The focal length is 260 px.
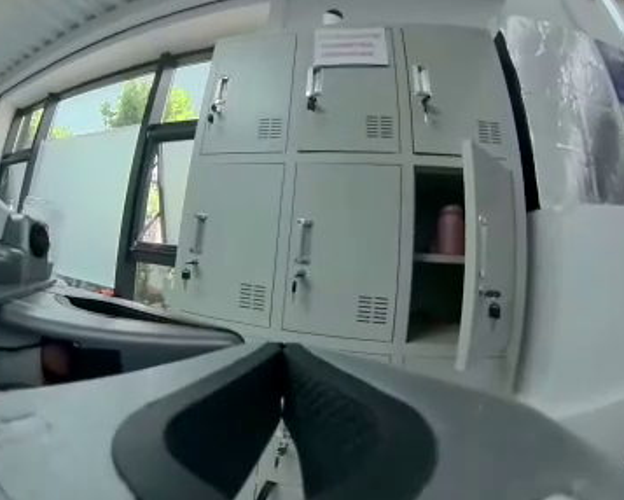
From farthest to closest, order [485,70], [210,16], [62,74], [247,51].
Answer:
[62,74]
[210,16]
[247,51]
[485,70]

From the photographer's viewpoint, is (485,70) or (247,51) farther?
(247,51)

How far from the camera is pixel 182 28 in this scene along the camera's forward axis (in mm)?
1335

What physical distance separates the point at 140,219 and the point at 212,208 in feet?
4.194

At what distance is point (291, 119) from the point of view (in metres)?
0.661

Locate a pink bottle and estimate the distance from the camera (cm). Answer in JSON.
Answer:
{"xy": [448, 229], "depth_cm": 68.0}

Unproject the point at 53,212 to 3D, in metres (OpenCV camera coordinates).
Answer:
(-1.424, -0.158, 1.059)

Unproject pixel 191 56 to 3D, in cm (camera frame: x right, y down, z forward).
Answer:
(-93.4, -150.3, 159.9)

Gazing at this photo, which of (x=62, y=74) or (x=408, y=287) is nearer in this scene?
(x=408, y=287)

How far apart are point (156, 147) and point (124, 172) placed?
13.32 inches

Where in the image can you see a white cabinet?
(589, 287)

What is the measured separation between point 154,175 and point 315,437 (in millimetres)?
1977

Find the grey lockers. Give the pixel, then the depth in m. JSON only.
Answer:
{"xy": [301, 208], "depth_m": 0.648}

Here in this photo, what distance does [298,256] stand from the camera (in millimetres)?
646

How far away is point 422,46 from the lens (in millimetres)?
611

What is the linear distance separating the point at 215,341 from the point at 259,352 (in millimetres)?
25

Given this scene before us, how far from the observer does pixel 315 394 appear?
92 mm

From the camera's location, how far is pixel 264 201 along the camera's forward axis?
0.662m

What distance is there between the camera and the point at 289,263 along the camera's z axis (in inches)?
25.53

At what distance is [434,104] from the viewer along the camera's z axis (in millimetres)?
606
